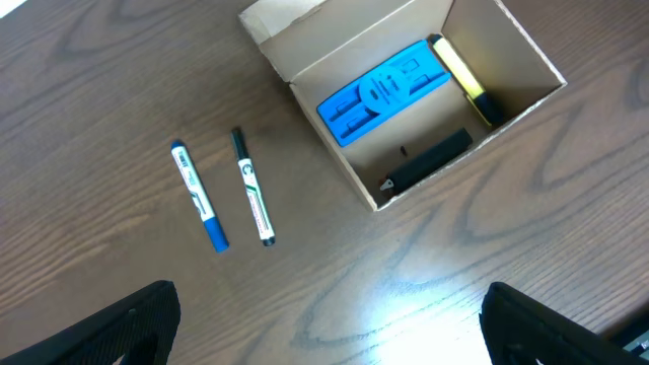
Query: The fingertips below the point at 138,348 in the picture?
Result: No.
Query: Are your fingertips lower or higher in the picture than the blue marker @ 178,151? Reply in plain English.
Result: In the picture, the fingertips appear lower than the blue marker @ 178,151.
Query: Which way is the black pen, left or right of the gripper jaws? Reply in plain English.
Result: Left, judging by the image.
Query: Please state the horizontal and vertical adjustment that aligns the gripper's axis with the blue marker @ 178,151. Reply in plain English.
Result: You'd move 17.1 centimetres left and 6.2 centimetres down.
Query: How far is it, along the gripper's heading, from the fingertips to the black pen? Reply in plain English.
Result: The black pen is 25.4 centimetres ahead.
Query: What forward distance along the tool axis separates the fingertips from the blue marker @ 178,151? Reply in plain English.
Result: Looks like 28.6 centimetres.
